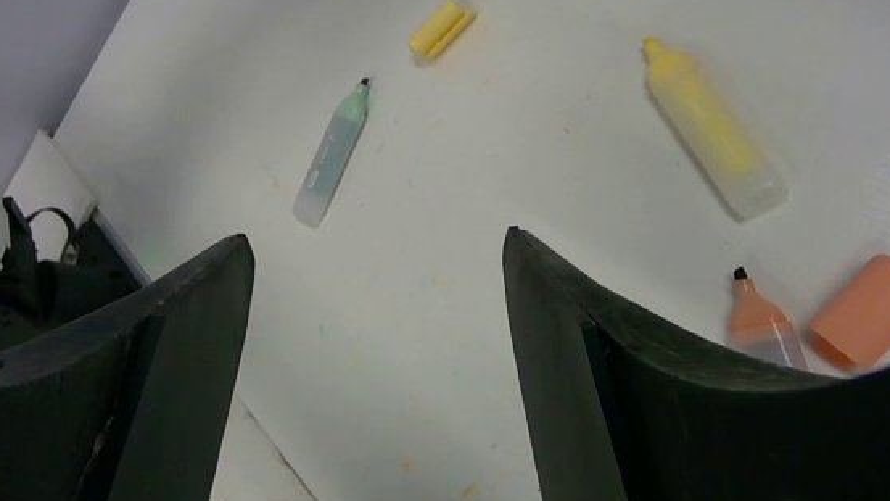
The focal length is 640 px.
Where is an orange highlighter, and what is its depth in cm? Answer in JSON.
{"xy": [762, 332], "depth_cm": 25.2}
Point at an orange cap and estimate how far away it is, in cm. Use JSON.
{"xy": [866, 319], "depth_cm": 22.9}
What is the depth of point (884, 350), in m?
0.228
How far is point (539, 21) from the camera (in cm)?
37.2
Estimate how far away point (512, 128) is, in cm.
36.1
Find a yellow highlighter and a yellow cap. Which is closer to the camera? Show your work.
Yellow highlighter: pixel (752, 187), depth ≈ 27.3 cm
Yellow cap: pixel (451, 18), depth ≈ 39.3 cm
Depths: 27.3 < 39.3
Closer: yellow highlighter
